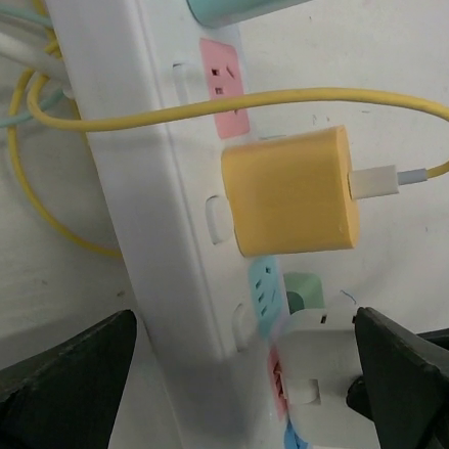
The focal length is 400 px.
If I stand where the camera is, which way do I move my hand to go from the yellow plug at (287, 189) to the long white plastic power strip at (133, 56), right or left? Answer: Left.
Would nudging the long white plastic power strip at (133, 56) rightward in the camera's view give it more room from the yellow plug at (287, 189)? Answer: No.
